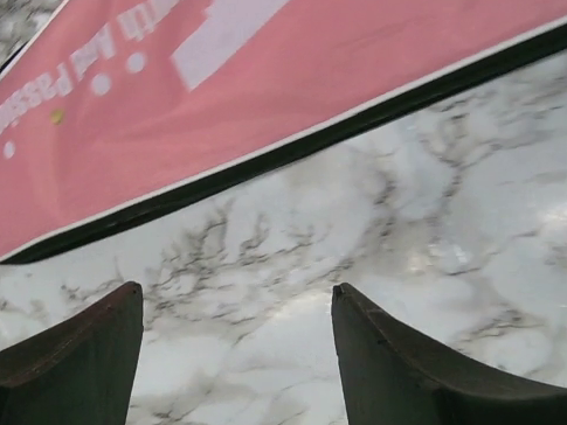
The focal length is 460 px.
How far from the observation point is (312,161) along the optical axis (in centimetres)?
26.7

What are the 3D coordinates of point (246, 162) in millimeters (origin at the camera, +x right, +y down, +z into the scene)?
(-22, -28, 262)

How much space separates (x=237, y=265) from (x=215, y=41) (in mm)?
135

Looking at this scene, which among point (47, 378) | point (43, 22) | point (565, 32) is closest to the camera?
point (47, 378)

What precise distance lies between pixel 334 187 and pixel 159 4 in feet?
0.455

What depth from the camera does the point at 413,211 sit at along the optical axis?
0.848ft

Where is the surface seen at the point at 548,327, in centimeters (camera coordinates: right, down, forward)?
(14.4, 6.3, 25.2)

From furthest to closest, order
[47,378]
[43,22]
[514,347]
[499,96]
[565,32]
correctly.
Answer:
[43,22], [514,347], [499,96], [565,32], [47,378]

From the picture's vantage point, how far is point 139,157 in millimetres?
258

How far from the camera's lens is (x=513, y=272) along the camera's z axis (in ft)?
0.825

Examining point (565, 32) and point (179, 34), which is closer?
point (565, 32)

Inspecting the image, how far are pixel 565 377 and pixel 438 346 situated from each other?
0.215 m

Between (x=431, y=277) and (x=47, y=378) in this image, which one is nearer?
(x=47, y=378)

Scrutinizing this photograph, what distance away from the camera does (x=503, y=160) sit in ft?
0.793

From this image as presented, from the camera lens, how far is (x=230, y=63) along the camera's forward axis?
0.236 meters

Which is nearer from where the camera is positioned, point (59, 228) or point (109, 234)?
point (59, 228)

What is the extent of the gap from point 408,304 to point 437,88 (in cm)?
12.1

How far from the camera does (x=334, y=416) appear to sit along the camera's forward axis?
0.298m

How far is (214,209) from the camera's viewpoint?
0.949 ft

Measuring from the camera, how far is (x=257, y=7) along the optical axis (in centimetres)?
22.7

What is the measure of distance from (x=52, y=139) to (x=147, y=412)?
21.3 centimetres

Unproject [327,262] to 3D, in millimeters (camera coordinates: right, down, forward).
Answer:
(26, 30, 277)

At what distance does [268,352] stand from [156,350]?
8.7cm
